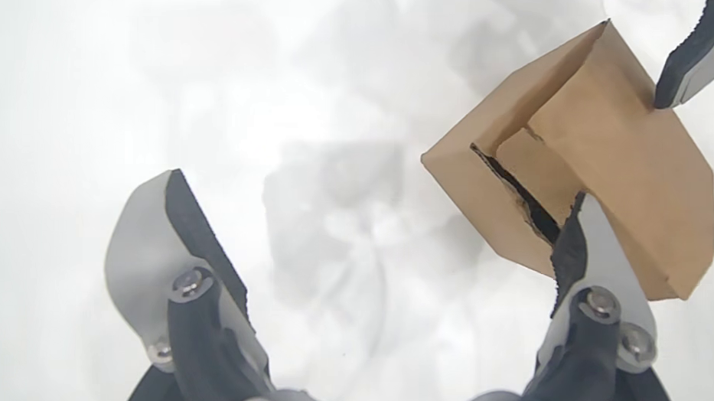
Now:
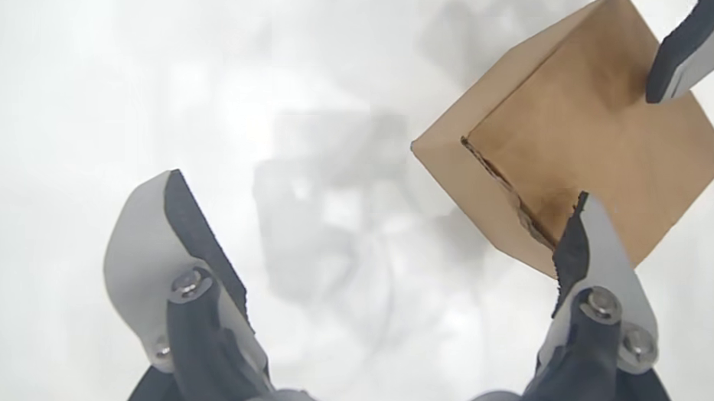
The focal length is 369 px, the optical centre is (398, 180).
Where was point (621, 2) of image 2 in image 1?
[611, 32]
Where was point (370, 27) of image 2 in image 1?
[389, 48]
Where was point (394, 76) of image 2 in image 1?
[410, 92]
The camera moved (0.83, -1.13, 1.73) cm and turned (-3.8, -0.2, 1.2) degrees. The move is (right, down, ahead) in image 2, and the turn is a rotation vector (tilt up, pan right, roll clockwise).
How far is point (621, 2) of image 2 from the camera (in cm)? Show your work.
Same point in image 1: (611, 32)
Lens distortion: too large to triangulate
Depth ≈ 12.3 cm
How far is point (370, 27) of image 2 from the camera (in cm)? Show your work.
Same point in image 1: (389, 48)
Lens distortion: small
With the camera's turn undone = (389, 48) rotated by (3.8, 0.2, -1.2) degrees = (387, 20)
Disparity in x = 387 - 370 = 17 px
Pixels from centre = 387 - 398 = -11 px
Depth = (focal length · move right - pixels from centre · move ahead) / disparity = (369 · 0.83 - (-11) · 1.73) / 17 = (306.27 - (-19.03)) / 17 = 325.3 / 17 = 19.1 cm
